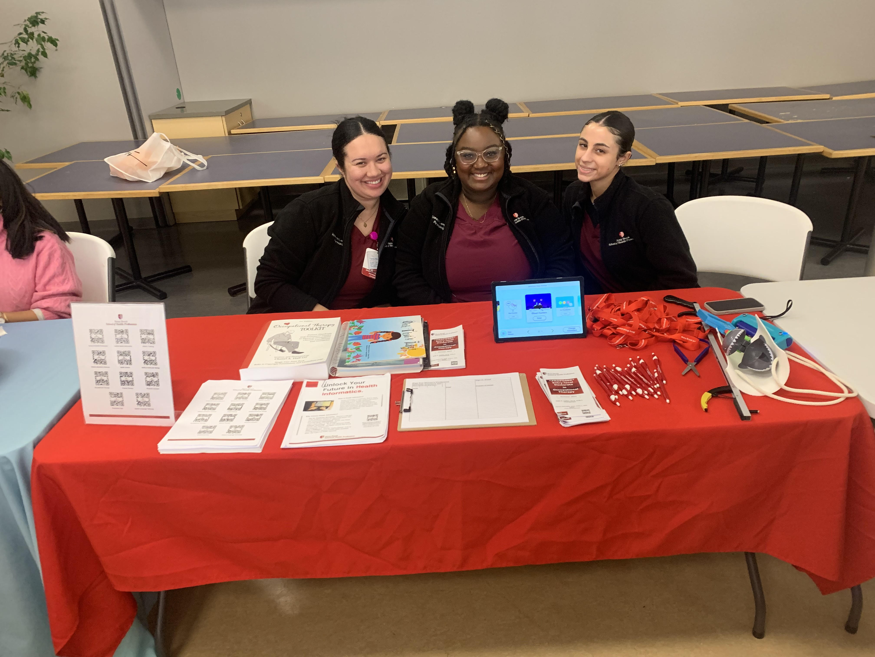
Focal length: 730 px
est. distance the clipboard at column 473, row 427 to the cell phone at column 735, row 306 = 0.84 m
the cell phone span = 0.15 m
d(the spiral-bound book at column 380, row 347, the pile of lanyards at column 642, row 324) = 0.68 m
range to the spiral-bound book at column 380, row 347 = 1.86 m
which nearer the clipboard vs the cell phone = The clipboard
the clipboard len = 0.31 m
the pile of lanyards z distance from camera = 1.87 m
